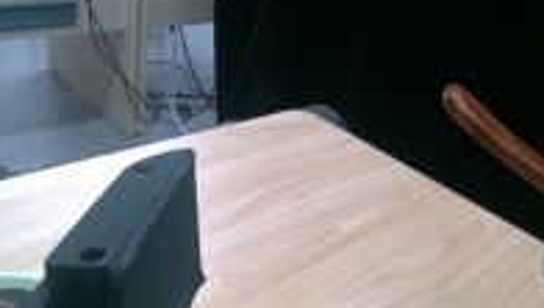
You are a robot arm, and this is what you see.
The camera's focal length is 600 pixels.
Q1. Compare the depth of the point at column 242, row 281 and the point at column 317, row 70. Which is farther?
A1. point at column 317, row 70

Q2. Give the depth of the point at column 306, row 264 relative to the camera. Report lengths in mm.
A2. 418

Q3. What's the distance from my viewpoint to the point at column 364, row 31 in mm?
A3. 1545

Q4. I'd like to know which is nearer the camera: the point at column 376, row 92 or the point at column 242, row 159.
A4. point at column 242, row 159

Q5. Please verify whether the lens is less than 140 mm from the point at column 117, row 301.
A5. Yep.

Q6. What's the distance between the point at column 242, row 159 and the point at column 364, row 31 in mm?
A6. 1088

